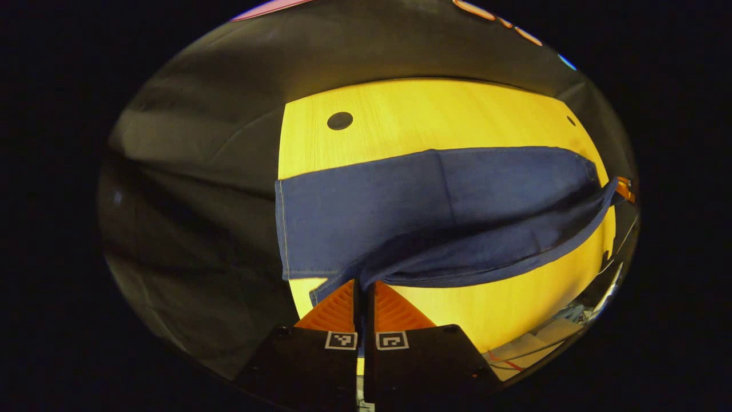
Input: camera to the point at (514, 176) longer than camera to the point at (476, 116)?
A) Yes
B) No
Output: B)
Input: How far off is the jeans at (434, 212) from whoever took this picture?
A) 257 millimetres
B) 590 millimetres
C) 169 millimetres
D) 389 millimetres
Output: A)
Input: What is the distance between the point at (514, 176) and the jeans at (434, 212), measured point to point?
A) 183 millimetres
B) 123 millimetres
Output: A)
